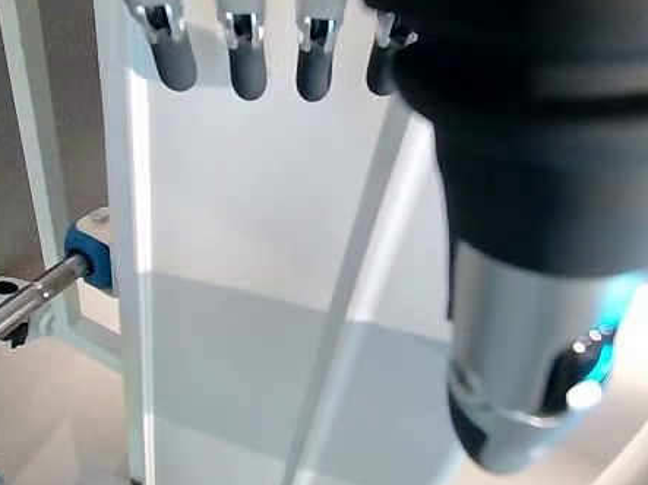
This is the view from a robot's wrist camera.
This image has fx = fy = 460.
Measured from the camera, pixel (57, 275) is 32.1 cm away.
Pixel (569, 341) and pixel (474, 377) are 1.7 cm apart.
Measured from the camera, pixel (521, 436) is 8.0 cm away.
Behind pixel (474, 377), at a greater camera distance, sits pixel (149, 282), by 16.8 cm.
Pixel (378, 222) is farther from the camera than pixel (569, 341) by 10.3 cm.
The camera sees pixel (364, 322) at a depth of 19.3 cm.
distance from pixel (521, 436) to pixel (378, 222) is roughly 10.0 cm
Measured in 3D, the distance from pixel (364, 322) to pixel (57, 275) is 24.6 cm.
